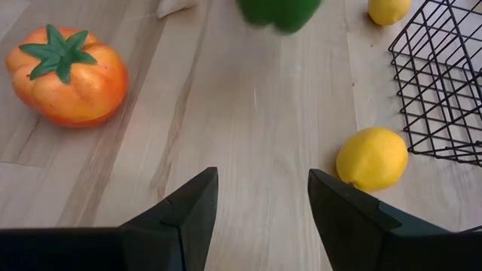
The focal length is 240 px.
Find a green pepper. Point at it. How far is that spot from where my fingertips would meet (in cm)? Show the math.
Where the fingertips would meet: at (265, 179), depth: about 10.9 cm
Green pepper: at (287, 13), depth: about 18.6 cm
Ahead = object depth - fingertip depth = 18.6 - 10.9 = 7.7 cm
Right of the fingertips: about 2.4 cm
Down from the fingertips: about -11.3 cm
Straight-line distance = sqrt(ahead^2 + right^2 + down^2) = sqrt(7.7^2 + 2.4^2 + (-11.3)^2) = 13.9 cm
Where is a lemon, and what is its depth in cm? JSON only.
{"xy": [372, 158], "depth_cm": 20.4}
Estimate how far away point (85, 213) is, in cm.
18.8
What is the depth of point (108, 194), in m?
0.197
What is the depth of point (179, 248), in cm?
6.0
